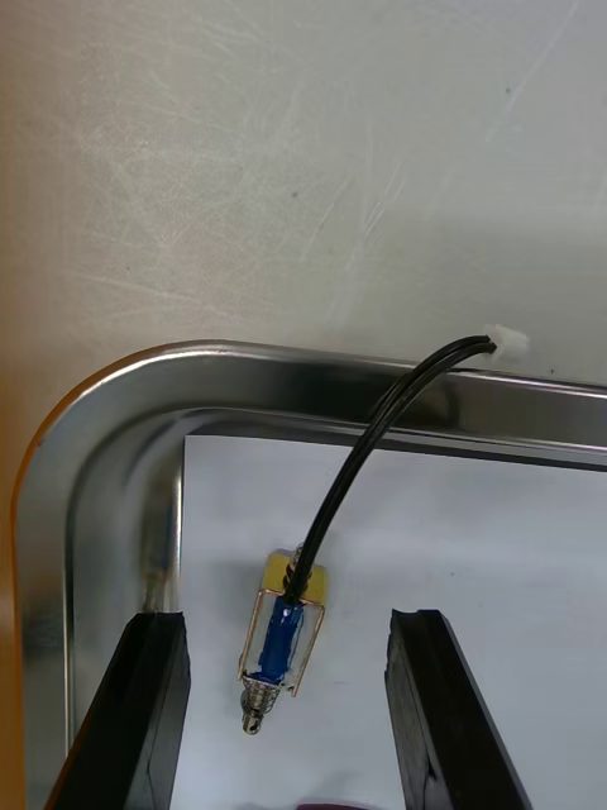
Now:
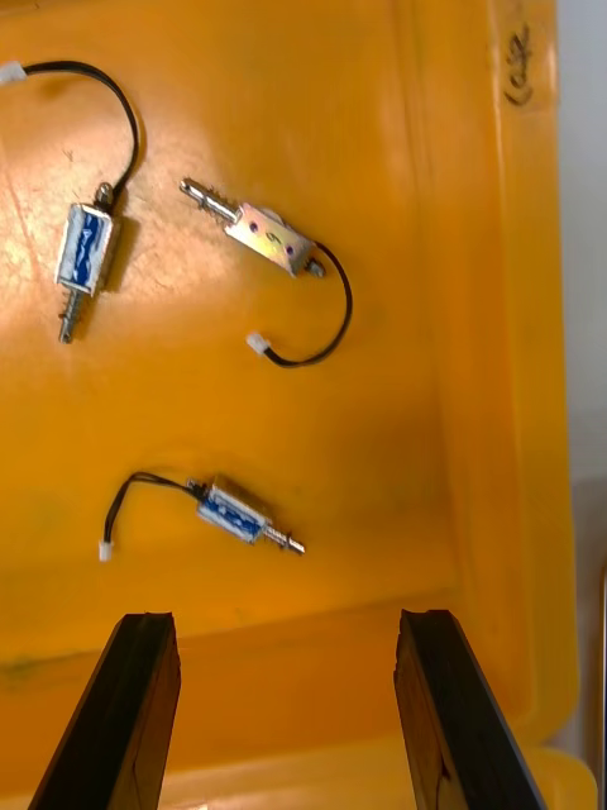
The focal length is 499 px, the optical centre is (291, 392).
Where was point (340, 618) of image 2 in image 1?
out of view
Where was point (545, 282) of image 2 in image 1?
out of view
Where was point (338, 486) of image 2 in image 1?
out of view
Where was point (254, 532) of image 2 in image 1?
out of view
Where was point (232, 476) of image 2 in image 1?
out of view
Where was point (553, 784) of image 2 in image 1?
out of view
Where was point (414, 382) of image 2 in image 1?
out of view
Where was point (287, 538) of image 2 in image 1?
out of view
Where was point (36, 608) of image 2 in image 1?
out of view
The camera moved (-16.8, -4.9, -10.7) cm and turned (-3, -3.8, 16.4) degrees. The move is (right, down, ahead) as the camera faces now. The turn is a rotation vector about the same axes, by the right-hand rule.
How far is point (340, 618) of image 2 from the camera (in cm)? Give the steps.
Same point in image 1: out of view, so can't triangulate
Estimated depth ≈ 24.1 cm
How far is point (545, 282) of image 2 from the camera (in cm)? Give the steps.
Same point in image 1: out of view, so can't triangulate
Estimated depth ≈ 13.5 cm
